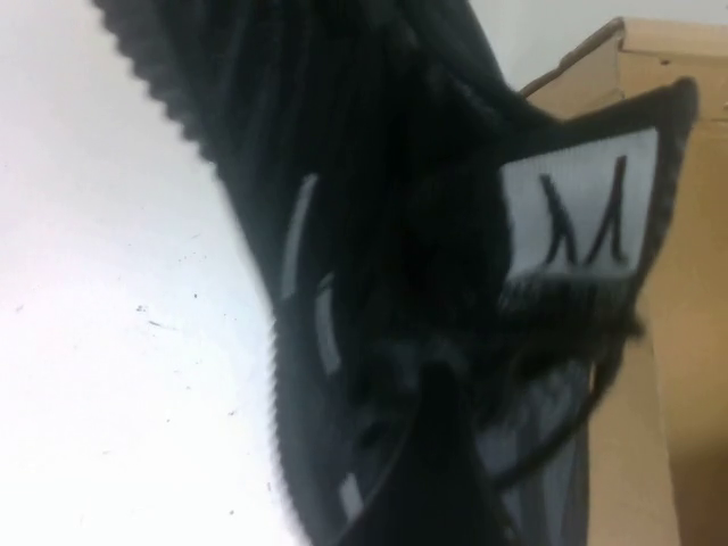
Q: Please report the distance between the lens and the spot at (122, 460).
1. 38.5 cm
2. 65.2 cm
A: 1. 38.5 cm
Q: Find the distance between the spot at (220, 427) and the spot at (146, 403).
1. 7.3 cm
2. 4.4 cm
A: 2. 4.4 cm
Q: The spot at (146, 403) is less than 70 cm from camera, true?
1. No
2. Yes
A: 2. Yes
Q: Estimate how far from the lens the spot at (102, 274) is.
1. 40.3 cm
2. 79.6 cm
A: 1. 40.3 cm
